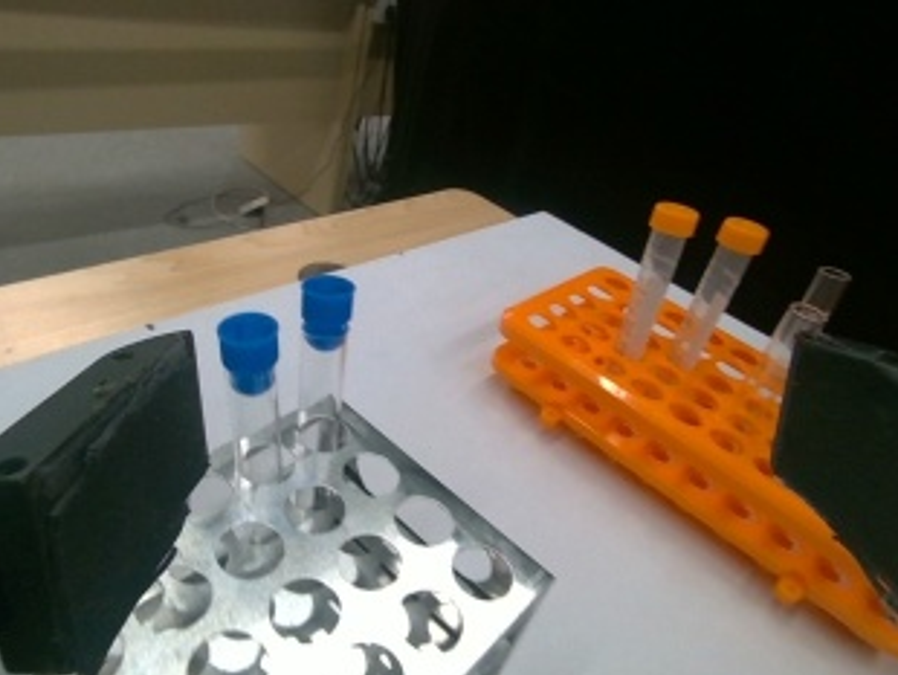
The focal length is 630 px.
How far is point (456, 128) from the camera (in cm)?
144.0
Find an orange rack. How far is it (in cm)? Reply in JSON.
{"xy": [682, 427], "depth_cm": 30.2}
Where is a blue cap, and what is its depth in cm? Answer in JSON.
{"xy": [244, 328], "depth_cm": 17.0}
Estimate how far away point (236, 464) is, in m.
0.20
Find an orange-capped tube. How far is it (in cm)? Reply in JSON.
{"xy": [740, 236], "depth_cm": 30.5}
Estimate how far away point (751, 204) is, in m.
1.04
